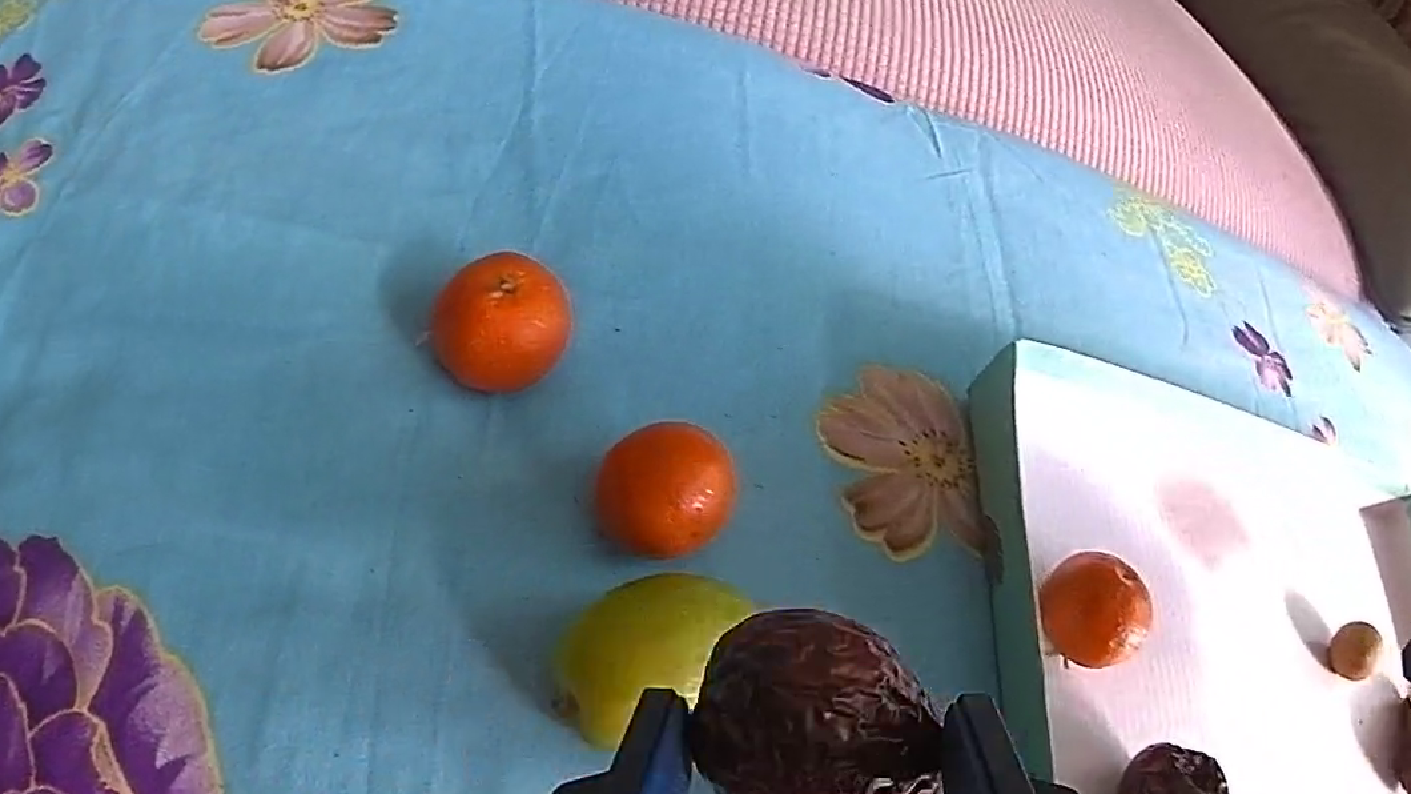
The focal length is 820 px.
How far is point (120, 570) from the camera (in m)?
0.14
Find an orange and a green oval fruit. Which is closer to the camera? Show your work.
Orange: pixel (501, 319), depth ≈ 19.5 cm
Green oval fruit: pixel (642, 637), depth ≈ 16.5 cm
Comparison: 16.5 < 19.5
Closer: green oval fruit
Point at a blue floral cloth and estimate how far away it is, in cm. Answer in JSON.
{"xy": [139, 601], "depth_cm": 14.5}
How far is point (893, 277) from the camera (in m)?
0.30
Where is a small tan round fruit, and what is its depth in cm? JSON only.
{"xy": [1351, 654], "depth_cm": 28.1}
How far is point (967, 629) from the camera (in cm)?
23.5
